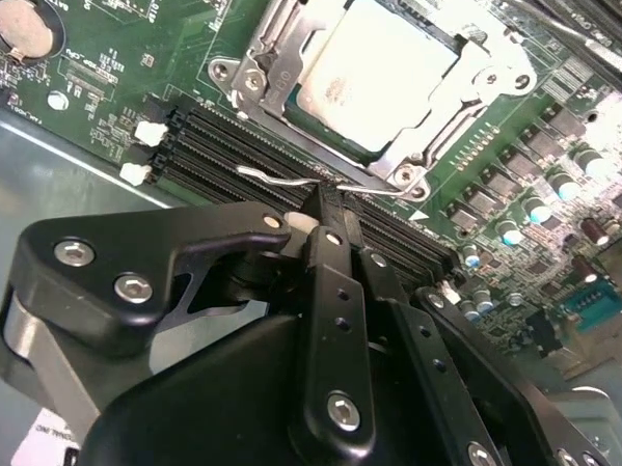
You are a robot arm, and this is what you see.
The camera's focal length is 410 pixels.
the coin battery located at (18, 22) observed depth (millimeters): 140
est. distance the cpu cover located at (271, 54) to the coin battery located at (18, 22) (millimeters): 89
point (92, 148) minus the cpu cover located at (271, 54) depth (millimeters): 33
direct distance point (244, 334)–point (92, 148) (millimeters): 139
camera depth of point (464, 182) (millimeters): 174
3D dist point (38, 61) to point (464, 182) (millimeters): 174
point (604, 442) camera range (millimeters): 165
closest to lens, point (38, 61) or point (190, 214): point (190, 214)
